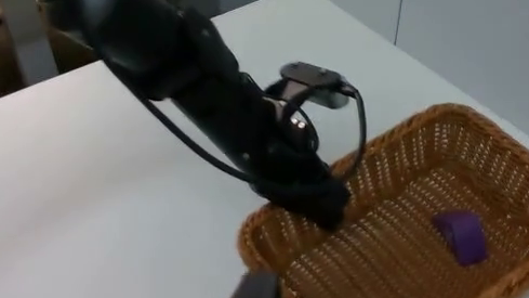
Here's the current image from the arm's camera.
### Does the width of the block exceed 2 centimeters?
yes

### What's the range from the camera to the basket?
68.4 centimeters

### If you measured the block with a tape, what would you get along its longest side?
5.9 centimeters

